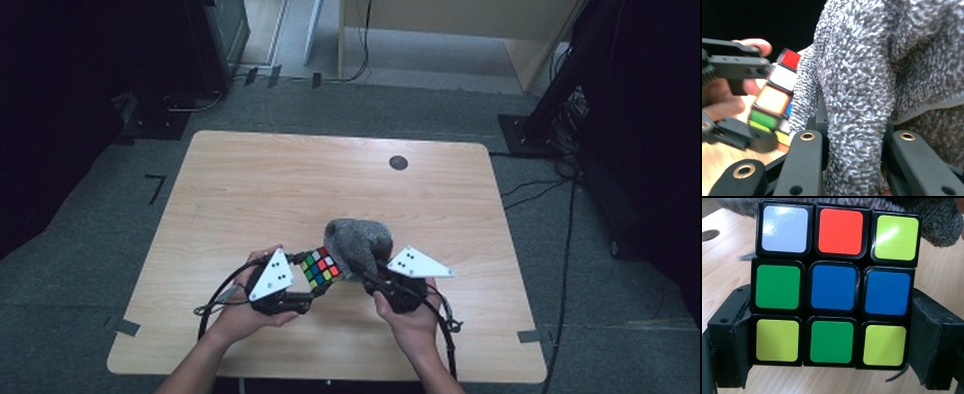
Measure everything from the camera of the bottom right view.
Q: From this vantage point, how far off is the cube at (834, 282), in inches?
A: That's 3.4 in.
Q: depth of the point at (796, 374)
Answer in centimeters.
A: 19.7 cm from the camera.
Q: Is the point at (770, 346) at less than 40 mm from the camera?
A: nope
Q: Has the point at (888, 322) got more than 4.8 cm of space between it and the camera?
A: yep
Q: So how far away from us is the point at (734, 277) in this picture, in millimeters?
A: The camera is 307 mm from the point at (734, 277).
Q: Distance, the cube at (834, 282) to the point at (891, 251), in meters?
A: The distance is about 0.024 m.
